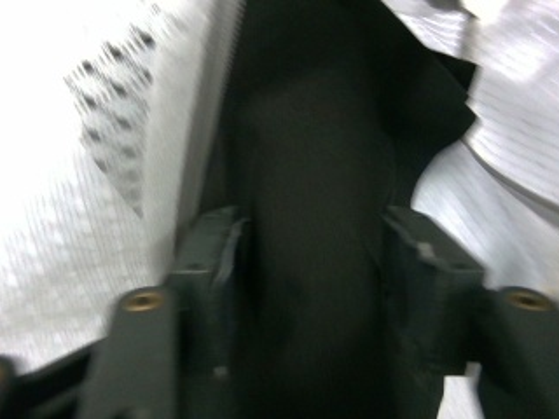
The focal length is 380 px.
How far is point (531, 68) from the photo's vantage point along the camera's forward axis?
8.06 inches

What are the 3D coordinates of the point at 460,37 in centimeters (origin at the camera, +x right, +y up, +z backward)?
(9.9, 9.4, -20.5)

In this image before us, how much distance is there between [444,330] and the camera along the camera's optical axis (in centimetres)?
7.3

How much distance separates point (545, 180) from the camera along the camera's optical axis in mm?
210

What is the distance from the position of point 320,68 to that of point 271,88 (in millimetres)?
22

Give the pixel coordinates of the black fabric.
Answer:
(315, 175)

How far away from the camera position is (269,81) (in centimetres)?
15.1

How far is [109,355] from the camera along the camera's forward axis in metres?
0.057

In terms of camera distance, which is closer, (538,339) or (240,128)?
(538,339)

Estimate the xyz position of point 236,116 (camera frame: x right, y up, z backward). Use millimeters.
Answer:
(-17, 37, -152)

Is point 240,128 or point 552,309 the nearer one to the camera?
point 552,309

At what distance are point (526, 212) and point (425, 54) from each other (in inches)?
4.23

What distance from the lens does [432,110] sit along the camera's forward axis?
17.6cm

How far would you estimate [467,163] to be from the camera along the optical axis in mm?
199

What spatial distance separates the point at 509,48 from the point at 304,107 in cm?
13.4

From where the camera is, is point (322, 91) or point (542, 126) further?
point (542, 126)

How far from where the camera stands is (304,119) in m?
0.149
